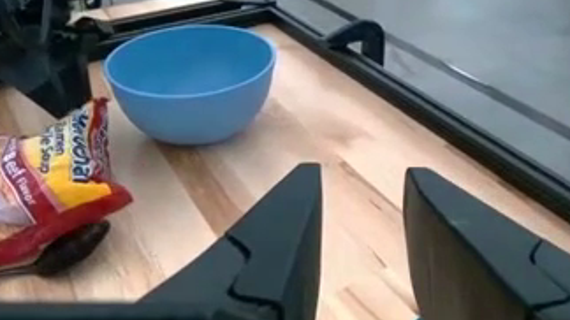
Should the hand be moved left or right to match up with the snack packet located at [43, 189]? Left
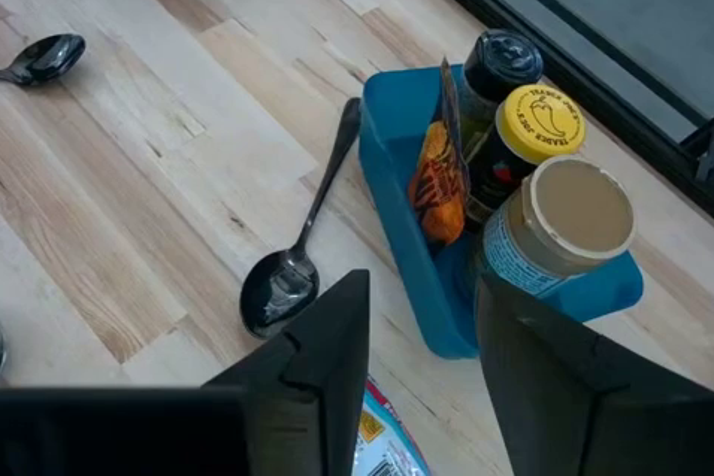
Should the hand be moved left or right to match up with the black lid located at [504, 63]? Right
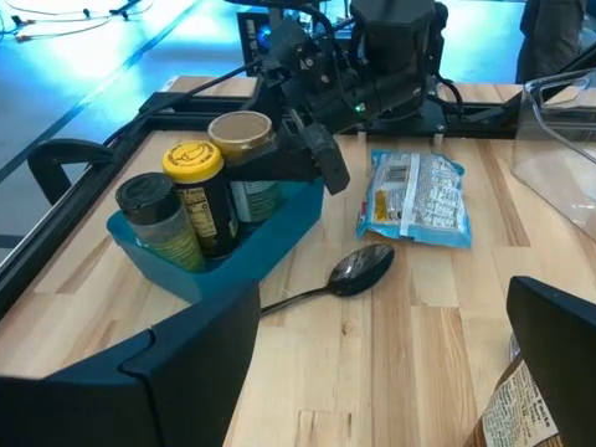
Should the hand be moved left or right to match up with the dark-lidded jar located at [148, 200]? Left
